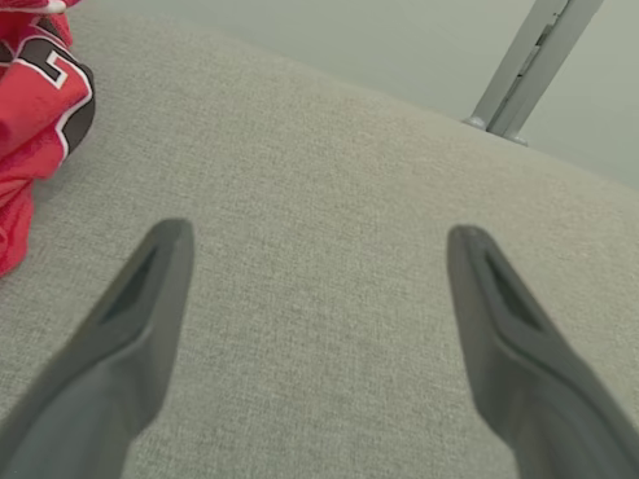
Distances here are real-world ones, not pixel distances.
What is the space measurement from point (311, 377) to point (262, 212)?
0.097 m

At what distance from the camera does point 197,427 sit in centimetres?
22.4

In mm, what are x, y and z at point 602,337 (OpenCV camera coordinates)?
(152, 52, 345)

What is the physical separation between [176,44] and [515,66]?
587 mm

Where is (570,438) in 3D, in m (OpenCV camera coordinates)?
(0.028, 0.022, 0.071)

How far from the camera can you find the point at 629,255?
0.429 meters

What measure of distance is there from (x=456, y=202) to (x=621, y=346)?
0.123 metres

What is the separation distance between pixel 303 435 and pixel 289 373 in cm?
2.6

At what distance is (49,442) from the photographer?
66 millimetres

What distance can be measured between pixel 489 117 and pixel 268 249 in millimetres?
708

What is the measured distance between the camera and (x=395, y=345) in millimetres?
285

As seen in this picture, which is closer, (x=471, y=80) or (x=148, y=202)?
(x=148, y=202)

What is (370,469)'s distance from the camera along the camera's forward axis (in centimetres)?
23.7

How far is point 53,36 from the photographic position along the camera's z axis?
280 mm

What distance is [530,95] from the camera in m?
0.907

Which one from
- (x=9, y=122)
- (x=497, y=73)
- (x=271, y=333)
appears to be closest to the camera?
(x=9, y=122)

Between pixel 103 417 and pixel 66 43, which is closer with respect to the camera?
pixel 103 417

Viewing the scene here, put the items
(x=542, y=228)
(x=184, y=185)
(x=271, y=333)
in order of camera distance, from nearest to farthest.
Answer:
(x=271, y=333)
(x=184, y=185)
(x=542, y=228)

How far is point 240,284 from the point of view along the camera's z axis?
278 mm

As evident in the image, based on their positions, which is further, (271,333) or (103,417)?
(271,333)

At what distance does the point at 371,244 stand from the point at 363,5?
597 millimetres

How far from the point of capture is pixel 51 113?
244 mm

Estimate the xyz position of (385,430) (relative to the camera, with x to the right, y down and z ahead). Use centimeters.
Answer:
(2.6, 7.5, 25.1)
